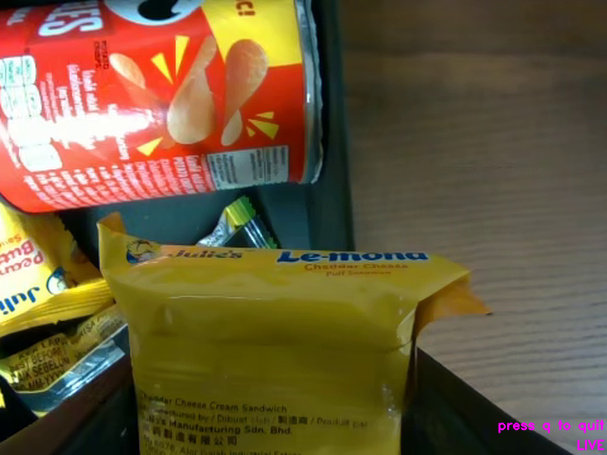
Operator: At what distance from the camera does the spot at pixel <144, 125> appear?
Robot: approx. 11.0 centimeters
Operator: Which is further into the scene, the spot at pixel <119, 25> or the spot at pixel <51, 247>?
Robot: the spot at pixel <51, 247>
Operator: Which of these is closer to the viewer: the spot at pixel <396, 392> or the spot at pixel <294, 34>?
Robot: the spot at pixel <396, 392>
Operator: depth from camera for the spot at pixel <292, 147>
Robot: approx. 12.3 centimeters
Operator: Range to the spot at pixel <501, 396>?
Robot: approx. 20.8 centimeters
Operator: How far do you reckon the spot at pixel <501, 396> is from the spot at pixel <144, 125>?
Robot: approx. 20.4 centimeters
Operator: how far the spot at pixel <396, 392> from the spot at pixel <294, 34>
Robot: approx. 9.3 centimeters
